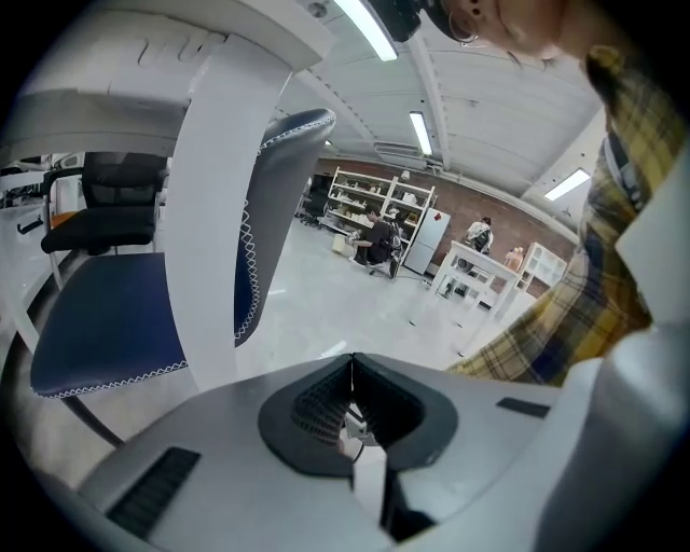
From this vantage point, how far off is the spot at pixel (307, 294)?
1.29 metres
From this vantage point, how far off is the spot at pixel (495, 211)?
2.99 metres
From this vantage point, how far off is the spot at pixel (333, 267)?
2.09 metres
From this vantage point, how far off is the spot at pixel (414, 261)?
3.80 metres
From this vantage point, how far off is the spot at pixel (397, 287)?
2.26 metres
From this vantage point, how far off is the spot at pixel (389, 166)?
4.08 metres
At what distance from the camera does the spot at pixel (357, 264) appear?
2.59 metres
